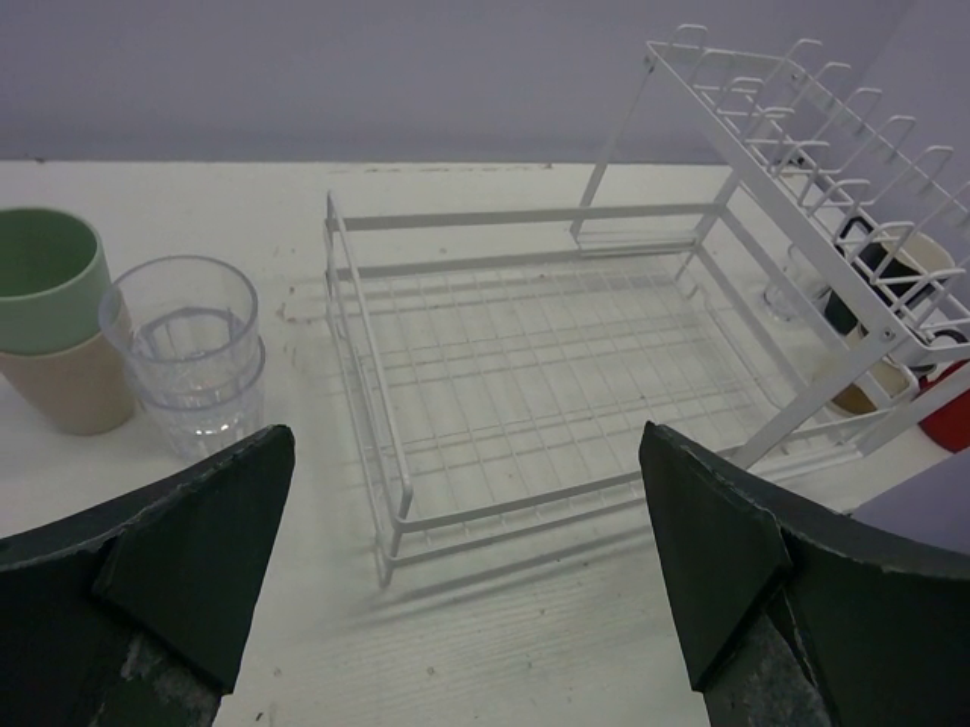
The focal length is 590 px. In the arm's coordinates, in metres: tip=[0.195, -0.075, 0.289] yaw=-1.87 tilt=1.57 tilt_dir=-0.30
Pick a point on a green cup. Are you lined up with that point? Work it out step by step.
Green cup: at (55, 299)
Spot straight below the gripper: (386, 713)
Offset right in the image ≈ -0.202 m
Offset up in the image ≈ 0.155 m
Image right, in the arm's axes = (cos(yaw), sin(yaw)) = (cos(-1.87), sin(-1.87)) = (-0.295, -0.956)
Image up, in the arm's axes = (-sin(yaw), cos(yaw)) = (0.956, -0.295)
Move = offset right · image right + offset up · image up = -0.202 · (-0.295, -0.956) + 0.155 · (0.956, -0.295) = (0.208, 0.147) m
Goal = tip + move = (0.195, -0.075) + (0.208, 0.147) = (0.403, 0.072) m
Length of the move = √(0.208² + 0.147²) = 0.255 m
Lined up (within 0.02 m)? 0.255 ≥ 0.02, so no
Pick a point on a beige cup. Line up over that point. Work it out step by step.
Beige cup: at (76, 385)
Spot straight below the gripper: (386, 713)
Offset right in the image ≈ -0.212 m
Offset up in the image ≈ 0.155 m
Image right, in the arm's axes = (cos(yaw), sin(yaw)) = (cos(-1.87), sin(-1.87)) = (-0.295, -0.956)
Image up, in the arm's axes = (-sin(yaw), cos(yaw)) = (0.956, -0.295)
Move = offset right · image right + offset up · image up = -0.212 · (-0.295, -0.956) + 0.155 · (0.956, -0.295) = (0.211, 0.157) m
Goal = tip + move = (0.195, -0.075) + (0.211, 0.157) = (0.406, 0.082) m
Length of the move = √(0.211² + 0.157²) = 0.263 m
Lined up before moving (within 0.02 m)? 0.263 ≥ 0.02, so no
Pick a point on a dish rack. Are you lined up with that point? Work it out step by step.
Dish rack: at (506, 374)
Spot straight below the gripper: (386, 713)
Offset right in the image ≈ 0.078 m
Offset up in the image ≈ 0.273 m
Image right, in the arm's axes = (cos(yaw), sin(yaw)) = (cos(-1.87), sin(-1.87)) = (-0.295, -0.956)
Image up, in the arm's axes = (-sin(yaw), cos(yaw)) = (0.956, -0.295)
Move = offset right · image right + offset up · image up = 0.078 · (-0.295, -0.956) + 0.273 · (0.956, -0.295) = (0.238, -0.155) m
Goal = tip + move = (0.195, -0.075) + (0.238, -0.155) = (0.433, -0.230) m
Length of the move = √(0.238² + (-0.155)²) = 0.284 m
Lined up (within 0.02 m)? 0.284 ≥ 0.02, so no
